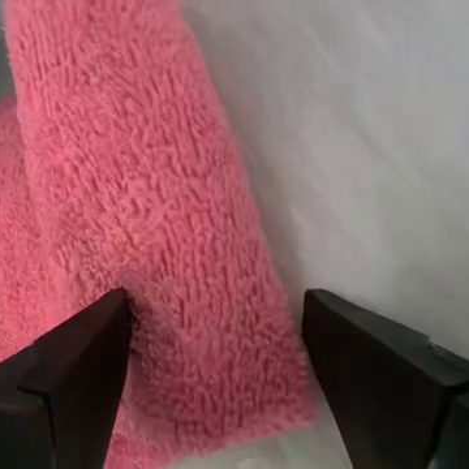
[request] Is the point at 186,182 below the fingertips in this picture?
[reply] No.
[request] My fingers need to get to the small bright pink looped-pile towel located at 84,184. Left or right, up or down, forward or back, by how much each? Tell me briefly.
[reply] 37 millimeters to the left, 31 millimeters up and 10 millimeters forward in the gripper frame.
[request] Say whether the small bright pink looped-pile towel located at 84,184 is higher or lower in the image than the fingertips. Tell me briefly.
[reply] In the image, the small bright pink looped-pile towel located at 84,184 appears higher than the fingertips.
